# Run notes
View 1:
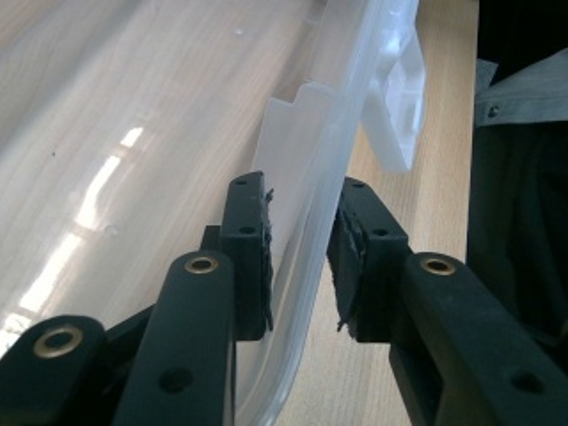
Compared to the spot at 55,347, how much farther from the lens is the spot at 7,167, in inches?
5

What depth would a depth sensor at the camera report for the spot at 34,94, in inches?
8

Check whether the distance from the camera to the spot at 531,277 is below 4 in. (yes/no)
No.

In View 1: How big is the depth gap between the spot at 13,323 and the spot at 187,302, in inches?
3

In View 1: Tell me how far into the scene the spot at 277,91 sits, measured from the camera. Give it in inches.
9

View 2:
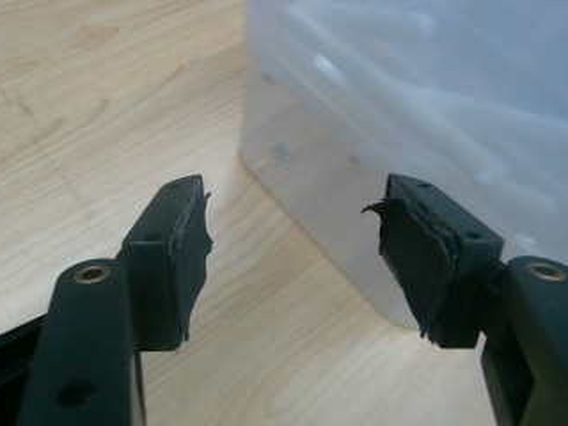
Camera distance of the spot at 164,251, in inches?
3

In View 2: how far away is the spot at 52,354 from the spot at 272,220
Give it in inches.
8

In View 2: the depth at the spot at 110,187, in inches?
9

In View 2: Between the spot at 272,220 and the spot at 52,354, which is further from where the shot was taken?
spot at 272,220

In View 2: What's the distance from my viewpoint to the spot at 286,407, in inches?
8

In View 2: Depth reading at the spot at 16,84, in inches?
10

